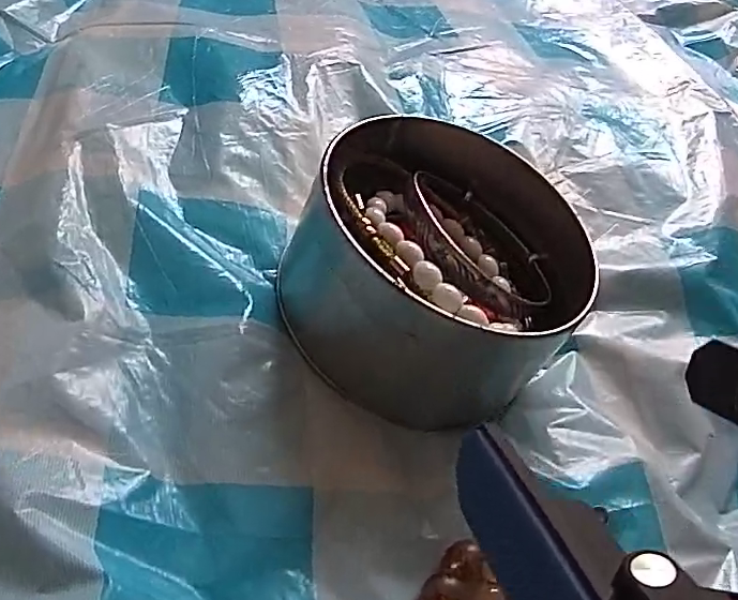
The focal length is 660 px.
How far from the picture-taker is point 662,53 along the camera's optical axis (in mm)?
409

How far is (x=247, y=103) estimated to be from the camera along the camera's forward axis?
270mm

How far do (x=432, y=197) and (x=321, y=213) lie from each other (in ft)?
0.228

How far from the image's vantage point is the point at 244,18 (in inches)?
13.36

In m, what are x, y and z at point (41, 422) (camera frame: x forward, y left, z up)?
(0.154, 0.083, -0.033)

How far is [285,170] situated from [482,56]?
17.8 cm

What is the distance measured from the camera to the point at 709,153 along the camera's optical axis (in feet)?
1.075

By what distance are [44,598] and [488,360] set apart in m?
0.128

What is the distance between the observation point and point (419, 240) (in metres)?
0.212

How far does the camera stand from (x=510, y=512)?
101 millimetres

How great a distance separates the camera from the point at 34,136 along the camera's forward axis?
229mm

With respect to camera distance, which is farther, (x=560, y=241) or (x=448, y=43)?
(x=448, y=43)

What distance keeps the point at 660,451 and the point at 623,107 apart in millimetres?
219

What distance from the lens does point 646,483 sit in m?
0.201

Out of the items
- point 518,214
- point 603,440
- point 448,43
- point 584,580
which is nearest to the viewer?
point 584,580

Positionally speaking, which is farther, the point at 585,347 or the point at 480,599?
the point at 585,347

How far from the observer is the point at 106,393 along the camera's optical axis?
168mm

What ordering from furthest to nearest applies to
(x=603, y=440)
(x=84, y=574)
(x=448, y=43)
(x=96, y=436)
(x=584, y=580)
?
(x=448, y=43)
(x=603, y=440)
(x=96, y=436)
(x=84, y=574)
(x=584, y=580)

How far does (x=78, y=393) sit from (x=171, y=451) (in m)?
0.030

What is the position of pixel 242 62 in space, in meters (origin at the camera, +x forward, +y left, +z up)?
(0.291, 0.056, 0.111)

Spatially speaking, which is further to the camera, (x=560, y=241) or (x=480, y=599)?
(x=560, y=241)

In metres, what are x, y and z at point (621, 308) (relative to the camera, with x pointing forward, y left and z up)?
(0.256, -0.104, -0.004)
